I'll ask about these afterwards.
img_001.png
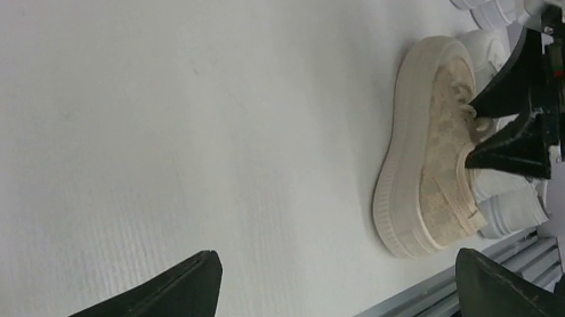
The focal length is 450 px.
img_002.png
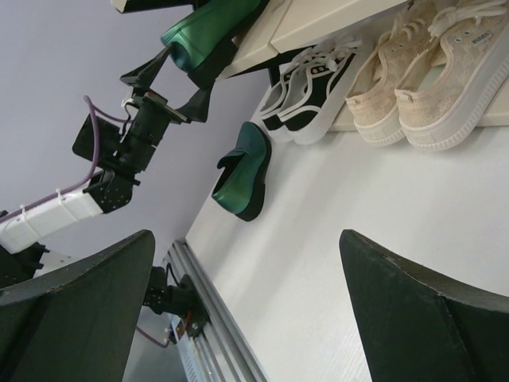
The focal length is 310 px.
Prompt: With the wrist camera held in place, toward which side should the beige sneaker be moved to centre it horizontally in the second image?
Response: left

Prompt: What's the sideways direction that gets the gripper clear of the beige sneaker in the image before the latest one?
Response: left

